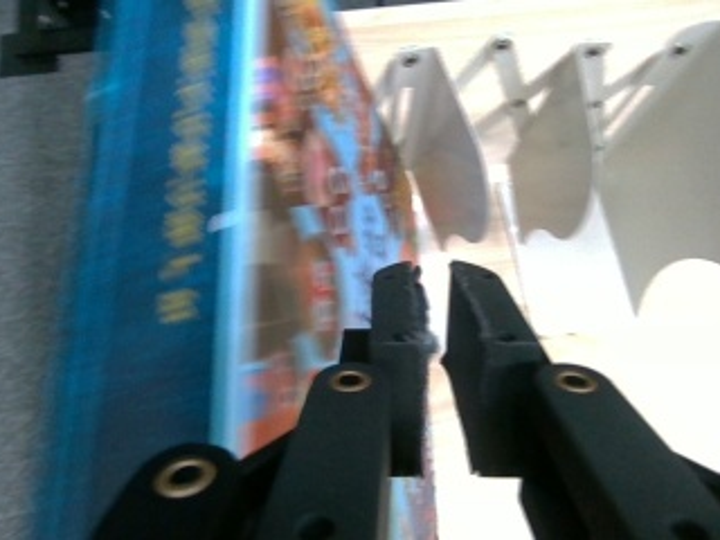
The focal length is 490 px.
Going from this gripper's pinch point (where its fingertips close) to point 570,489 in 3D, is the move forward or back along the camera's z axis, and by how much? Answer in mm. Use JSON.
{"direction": "back", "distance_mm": 55}

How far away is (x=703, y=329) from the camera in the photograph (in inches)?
14.64

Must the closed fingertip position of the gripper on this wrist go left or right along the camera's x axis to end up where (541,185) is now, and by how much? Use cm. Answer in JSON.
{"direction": "right", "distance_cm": 11.2}

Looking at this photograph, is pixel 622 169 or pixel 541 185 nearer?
pixel 541 185

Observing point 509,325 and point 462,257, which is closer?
point 509,325

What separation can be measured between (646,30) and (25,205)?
4.033 ft

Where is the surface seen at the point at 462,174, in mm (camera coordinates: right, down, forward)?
(62, -58, 291)

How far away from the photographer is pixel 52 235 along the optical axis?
110.8cm

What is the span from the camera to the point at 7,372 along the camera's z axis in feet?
3.345

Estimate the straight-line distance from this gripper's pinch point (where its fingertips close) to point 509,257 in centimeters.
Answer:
29.7

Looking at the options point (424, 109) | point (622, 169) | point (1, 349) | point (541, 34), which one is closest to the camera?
point (424, 109)

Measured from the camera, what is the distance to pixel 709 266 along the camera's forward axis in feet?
1.276

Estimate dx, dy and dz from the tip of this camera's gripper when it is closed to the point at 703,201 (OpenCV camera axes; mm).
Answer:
(198, -50, 178)

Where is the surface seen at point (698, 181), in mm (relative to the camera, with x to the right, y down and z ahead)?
(213, -56, 293)

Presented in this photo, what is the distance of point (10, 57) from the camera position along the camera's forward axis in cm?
125.5

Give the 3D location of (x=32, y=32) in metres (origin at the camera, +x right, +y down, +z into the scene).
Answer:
(-0.819, -0.596, 1.268)

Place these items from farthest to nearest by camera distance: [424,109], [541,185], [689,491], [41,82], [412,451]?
[41,82] > [541,185] > [424,109] > [412,451] > [689,491]

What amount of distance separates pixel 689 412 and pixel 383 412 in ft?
1.276

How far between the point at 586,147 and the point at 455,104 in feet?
0.255

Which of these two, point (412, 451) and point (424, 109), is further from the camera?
point (424, 109)

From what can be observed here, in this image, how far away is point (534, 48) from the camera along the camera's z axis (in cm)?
46.0

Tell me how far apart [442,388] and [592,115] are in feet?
0.686

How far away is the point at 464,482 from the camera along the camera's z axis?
0.339m

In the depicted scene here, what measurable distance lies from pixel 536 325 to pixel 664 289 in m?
0.115

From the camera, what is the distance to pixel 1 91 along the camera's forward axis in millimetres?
1221

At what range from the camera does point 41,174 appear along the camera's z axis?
1.154 m

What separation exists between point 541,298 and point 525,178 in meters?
0.095
